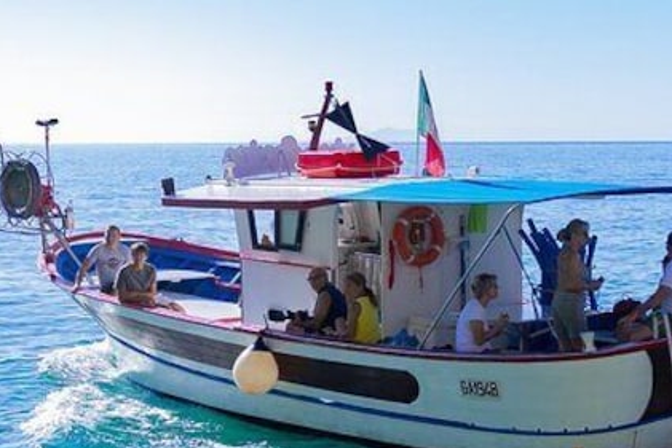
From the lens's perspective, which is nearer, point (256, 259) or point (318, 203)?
point (318, 203)

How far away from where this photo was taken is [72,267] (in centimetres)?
1988

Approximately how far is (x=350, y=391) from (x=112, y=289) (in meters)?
5.14

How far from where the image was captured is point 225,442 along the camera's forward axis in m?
13.9

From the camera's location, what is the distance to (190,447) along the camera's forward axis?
13.8 metres

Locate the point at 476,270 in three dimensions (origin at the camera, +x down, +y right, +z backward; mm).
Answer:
(546, 1654, -13254)

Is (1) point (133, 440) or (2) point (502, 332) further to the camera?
(1) point (133, 440)

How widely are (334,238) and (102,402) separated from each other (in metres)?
4.96

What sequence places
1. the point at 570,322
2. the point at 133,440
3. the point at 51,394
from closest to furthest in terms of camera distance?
the point at 570,322 < the point at 133,440 < the point at 51,394

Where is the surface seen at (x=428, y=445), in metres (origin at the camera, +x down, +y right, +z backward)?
(2.40, 1.00, -12.15)

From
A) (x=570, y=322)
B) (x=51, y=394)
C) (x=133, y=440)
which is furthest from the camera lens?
(x=51, y=394)

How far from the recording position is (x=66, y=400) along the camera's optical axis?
16.8 m

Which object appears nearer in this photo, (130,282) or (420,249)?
(420,249)

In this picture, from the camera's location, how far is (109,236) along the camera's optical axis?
1677 cm

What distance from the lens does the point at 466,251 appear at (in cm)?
1326

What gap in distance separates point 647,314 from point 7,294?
21.4 m

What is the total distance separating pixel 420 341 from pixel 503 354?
5.78 feet

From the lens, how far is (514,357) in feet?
36.1

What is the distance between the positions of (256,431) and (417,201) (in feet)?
13.9

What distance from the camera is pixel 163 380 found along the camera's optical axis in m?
15.5

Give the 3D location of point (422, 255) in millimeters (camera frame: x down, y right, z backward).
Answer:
(371, 1000, -13071)

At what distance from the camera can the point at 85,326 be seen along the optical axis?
24.3m

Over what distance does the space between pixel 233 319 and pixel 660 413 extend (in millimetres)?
6316
